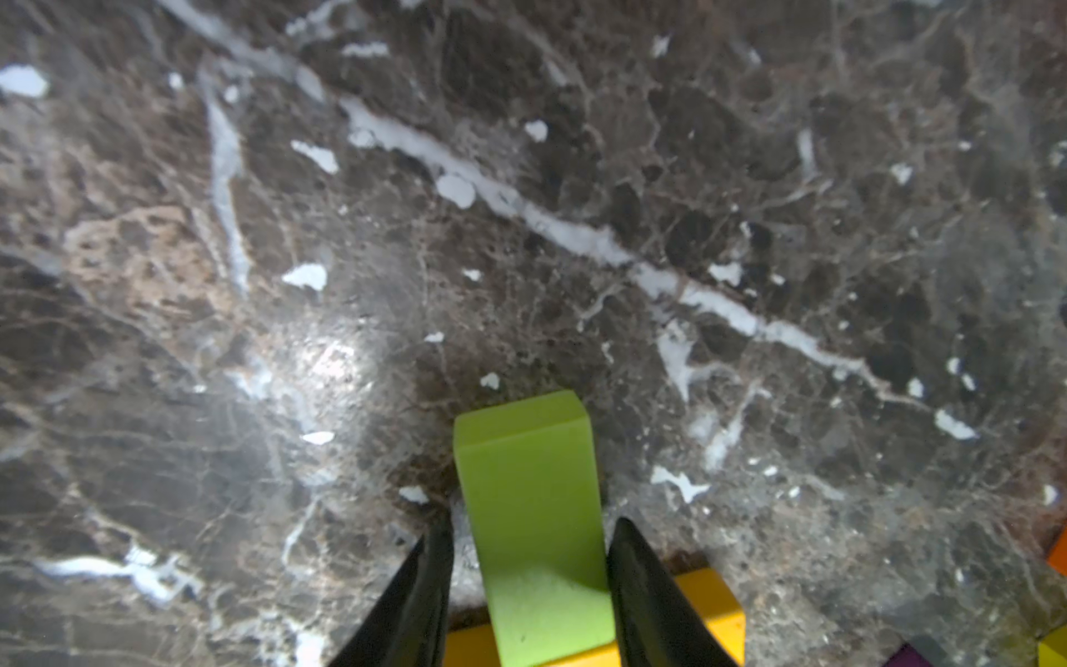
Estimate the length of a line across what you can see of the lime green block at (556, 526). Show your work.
True size ≈ 2.9 cm
Endpoints: (475, 544), (601, 517)
Size in the image = √((601 - 475)² + (544 - 517)²) = 129 px
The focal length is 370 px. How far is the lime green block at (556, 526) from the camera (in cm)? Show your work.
Distance = focal length · true size / size in the image = 370 · 2.9 / 129 = 8.3 cm
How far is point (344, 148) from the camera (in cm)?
7.5
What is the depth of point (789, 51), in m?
0.084
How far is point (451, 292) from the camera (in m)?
0.085
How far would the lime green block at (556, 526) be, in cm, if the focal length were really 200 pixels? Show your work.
Distance = focal length · true size / size in the image = 200 · 2.9 / 129 = 4.5 cm
